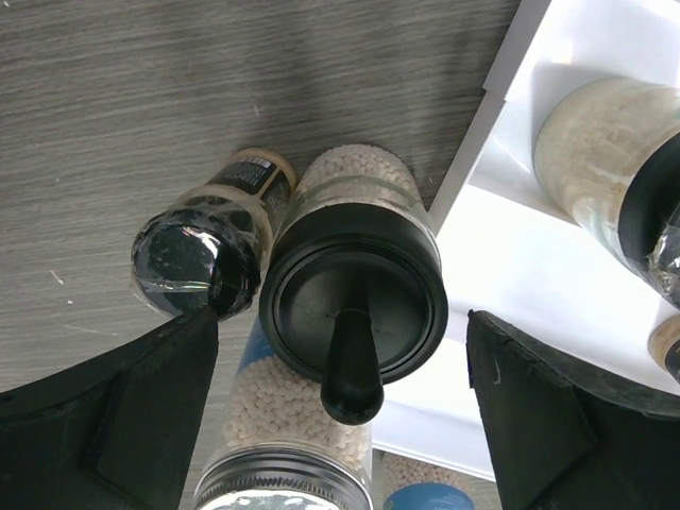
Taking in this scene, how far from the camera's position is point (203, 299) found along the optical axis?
0.149m

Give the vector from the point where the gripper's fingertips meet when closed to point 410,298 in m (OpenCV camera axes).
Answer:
(0.022, -0.005, -0.004)

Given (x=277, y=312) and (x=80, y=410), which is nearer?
(x=80, y=410)

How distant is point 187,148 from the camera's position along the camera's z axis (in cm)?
23.8

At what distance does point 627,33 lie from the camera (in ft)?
0.662

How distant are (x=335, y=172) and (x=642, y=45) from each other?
152mm

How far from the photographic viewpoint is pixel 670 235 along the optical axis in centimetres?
12.8

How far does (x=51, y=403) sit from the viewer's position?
2.73 inches

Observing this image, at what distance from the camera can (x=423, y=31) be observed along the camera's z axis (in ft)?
0.682

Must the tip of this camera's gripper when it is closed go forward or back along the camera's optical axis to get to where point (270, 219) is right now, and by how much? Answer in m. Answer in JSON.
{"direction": "forward", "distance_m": 0.027}

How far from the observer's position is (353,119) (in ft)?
0.745

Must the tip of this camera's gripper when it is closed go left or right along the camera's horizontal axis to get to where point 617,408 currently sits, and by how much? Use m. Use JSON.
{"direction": "right", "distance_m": 0.039}

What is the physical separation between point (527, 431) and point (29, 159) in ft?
0.879

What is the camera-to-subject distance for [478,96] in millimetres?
220

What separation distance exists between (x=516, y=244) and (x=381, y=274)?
138 mm

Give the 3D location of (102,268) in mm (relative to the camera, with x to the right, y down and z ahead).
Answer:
(-140, 8, 273)

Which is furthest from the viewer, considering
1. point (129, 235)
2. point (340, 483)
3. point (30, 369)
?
point (30, 369)

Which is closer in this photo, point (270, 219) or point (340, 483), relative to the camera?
point (340, 483)

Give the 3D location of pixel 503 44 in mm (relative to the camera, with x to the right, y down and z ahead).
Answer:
(74, -95, 206)

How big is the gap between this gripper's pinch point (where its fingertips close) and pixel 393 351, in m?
0.023

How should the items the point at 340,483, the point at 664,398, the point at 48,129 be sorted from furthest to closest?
1. the point at 48,129
2. the point at 340,483
3. the point at 664,398

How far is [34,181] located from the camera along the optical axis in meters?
0.250

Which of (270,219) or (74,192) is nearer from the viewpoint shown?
(270,219)

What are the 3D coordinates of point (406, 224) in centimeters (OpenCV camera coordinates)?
(2.2, -1.0, 14.9)

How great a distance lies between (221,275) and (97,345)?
0.662 feet

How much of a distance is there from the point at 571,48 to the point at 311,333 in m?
0.174

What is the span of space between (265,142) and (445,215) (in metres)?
0.098
